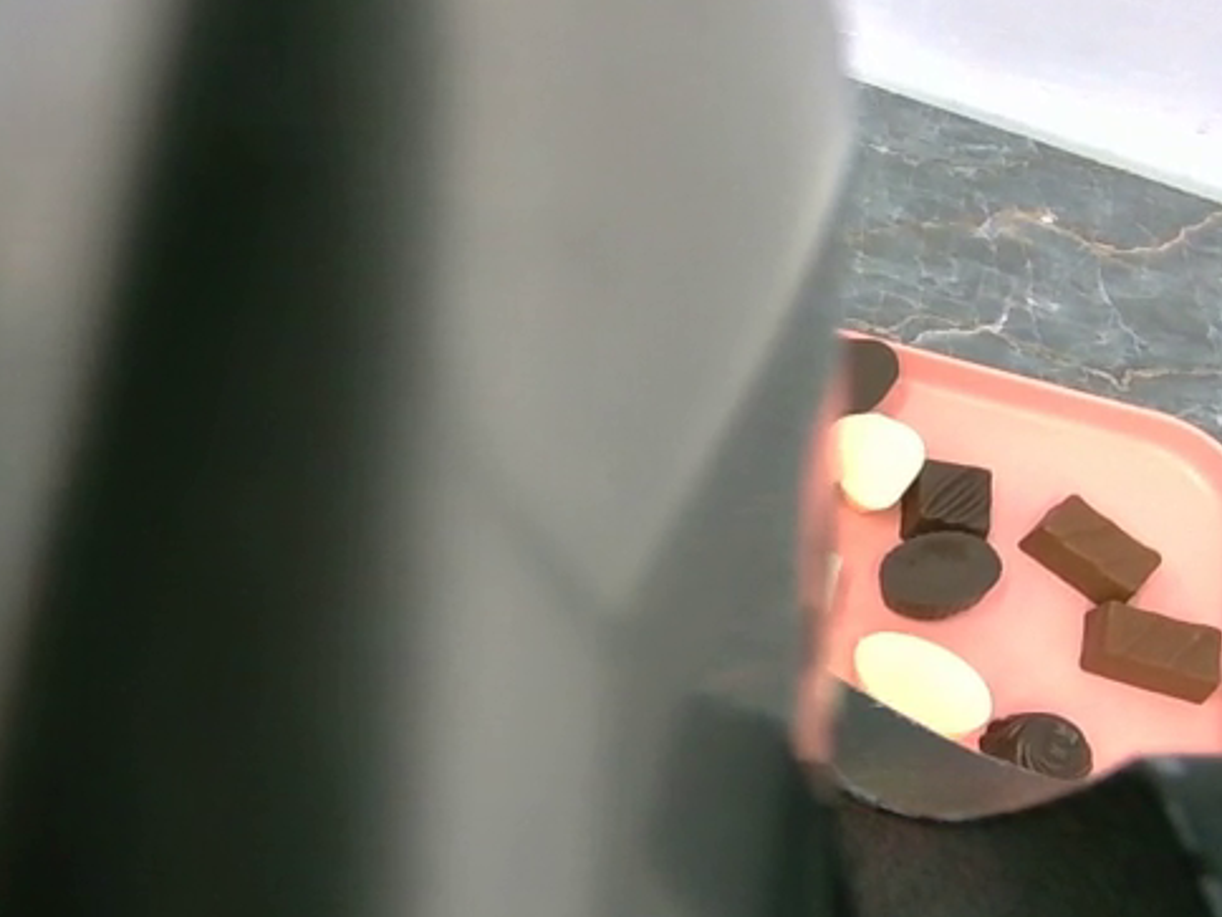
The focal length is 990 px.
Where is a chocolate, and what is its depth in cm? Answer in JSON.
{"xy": [1079, 544], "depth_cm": 30.8}
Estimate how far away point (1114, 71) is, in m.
0.412
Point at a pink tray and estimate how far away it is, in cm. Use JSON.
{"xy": [1152, 473], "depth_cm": 33.3}
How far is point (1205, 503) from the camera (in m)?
0.326
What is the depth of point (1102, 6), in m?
0.397
